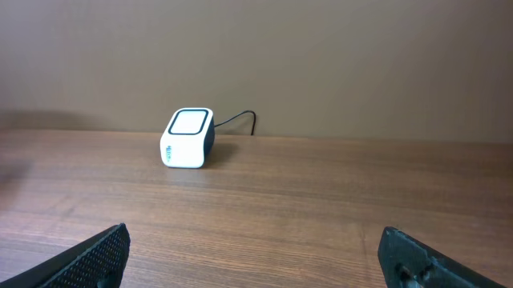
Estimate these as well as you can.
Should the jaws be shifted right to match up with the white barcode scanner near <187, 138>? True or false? false
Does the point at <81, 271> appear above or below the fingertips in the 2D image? The point at <81, 271> appears below the fingertips in the 2D image.
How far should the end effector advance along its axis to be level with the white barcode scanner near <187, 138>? 0.383 metres from the fingertips.
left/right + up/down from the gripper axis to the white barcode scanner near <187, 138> Move the gripper 0.129 metres to the left and 0.128 metres down.
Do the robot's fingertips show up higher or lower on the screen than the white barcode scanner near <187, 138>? The robot's fingertips are lower in the photo.
